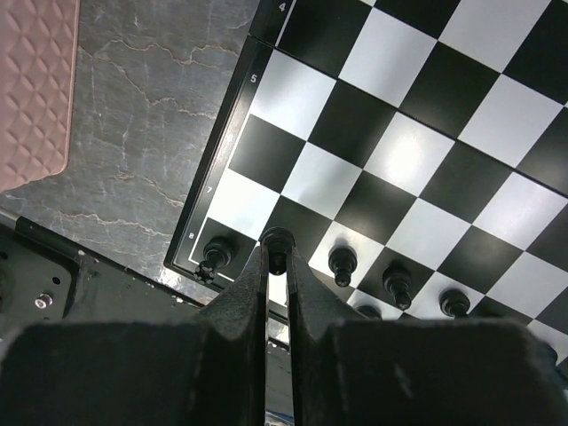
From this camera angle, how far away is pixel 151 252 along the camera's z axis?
0.231 metres

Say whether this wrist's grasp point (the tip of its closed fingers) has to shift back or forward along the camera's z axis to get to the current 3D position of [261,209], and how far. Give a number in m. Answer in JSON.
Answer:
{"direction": "forward", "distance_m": 0.041}

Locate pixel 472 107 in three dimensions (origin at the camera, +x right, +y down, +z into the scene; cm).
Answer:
(8.7, -4.8, 15.6)

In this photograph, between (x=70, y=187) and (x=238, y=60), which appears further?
(x=70, y=187)

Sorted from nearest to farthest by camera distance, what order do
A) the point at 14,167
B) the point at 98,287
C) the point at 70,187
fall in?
the point at 14,167 → the point at 70,187 → the point at 98,287

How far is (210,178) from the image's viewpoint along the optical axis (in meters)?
0.188

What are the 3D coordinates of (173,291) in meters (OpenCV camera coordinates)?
(-0.076, 0.054, 0.241)

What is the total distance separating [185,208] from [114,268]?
84 mm

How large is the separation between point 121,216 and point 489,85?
0.713ft

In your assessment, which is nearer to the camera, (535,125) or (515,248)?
(535,125)

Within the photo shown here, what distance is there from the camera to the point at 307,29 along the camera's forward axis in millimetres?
155

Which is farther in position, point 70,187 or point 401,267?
point 70,187

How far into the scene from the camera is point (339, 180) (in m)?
0.178

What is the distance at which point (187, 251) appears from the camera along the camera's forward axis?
0.207m

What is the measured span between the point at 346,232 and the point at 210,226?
0.077 meters

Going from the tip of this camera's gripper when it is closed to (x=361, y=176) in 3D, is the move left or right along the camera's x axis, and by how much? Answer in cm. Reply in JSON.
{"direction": "right", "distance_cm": 4.2}

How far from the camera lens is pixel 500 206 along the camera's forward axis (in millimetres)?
171

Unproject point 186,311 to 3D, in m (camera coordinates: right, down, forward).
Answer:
(-0.068, 0.070, 0.244)

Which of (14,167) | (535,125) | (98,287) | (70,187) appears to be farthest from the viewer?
(98,287)

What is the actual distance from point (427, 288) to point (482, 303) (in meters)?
0.031

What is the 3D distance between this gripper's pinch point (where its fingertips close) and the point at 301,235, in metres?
0.045

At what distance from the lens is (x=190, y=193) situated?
7.67 inches

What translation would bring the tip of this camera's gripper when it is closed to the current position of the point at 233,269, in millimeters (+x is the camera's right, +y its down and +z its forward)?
(-27, 15, 58)

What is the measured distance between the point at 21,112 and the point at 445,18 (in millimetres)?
201

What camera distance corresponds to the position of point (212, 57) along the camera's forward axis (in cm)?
18.0

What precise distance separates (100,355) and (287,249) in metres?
0.118

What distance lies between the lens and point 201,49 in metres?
0.180
